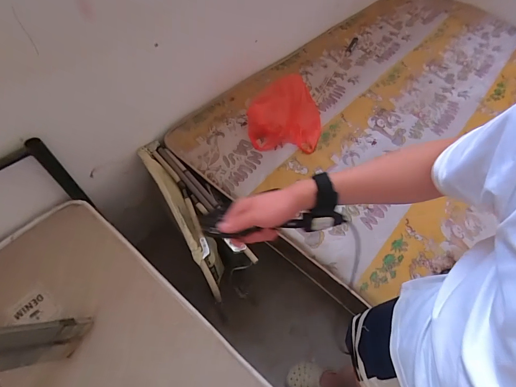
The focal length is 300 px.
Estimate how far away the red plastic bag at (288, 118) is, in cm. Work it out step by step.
Opposite edges: (299, 74), (300, 150)
Actual span ≈ 29.6 cm
Apparent span = √((300 − 299)² + (150 − 74)²) = 76 px
Distance from the camera = focal length × actual span / apparent span = 300 × 29.6 / 76 = 116.8 cm
